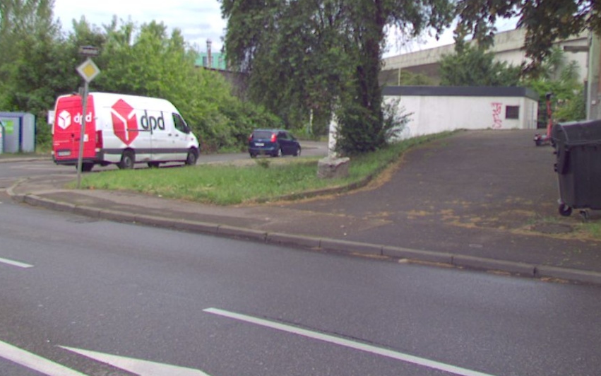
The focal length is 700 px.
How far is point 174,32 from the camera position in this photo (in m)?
67.1

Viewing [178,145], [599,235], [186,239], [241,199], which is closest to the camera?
[599,235]

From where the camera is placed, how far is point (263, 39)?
17.5 metres

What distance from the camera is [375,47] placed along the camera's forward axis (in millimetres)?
18454

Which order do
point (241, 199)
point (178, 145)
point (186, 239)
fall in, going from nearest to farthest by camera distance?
point (186, 239) → point (241, 199) → point (178, 145)

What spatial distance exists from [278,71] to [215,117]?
2992cm

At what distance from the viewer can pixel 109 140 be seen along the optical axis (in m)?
23.0

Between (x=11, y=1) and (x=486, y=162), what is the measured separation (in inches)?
1390

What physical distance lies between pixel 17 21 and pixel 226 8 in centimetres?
3203

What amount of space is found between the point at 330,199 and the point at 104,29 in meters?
37.6

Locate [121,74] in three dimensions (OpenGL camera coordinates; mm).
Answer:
(-10269, 6336, -40002)

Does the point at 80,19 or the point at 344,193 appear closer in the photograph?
the point at 344,193

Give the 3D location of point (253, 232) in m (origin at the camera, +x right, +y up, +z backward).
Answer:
(-0.68, -0.63, -10.47)

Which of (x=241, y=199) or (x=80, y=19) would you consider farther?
(x=80, y=19)

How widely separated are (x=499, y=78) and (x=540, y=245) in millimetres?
38894

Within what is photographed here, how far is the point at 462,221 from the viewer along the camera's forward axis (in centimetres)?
1093

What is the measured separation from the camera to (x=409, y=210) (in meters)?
12.0

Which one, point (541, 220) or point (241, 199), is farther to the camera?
point (241, 199)

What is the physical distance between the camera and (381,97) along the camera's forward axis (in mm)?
18800

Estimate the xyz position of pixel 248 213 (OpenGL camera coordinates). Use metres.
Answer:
(-0.90, -0.41, -12.20)

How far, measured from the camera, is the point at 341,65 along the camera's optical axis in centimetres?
1576

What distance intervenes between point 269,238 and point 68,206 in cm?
527

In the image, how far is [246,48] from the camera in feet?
59.8
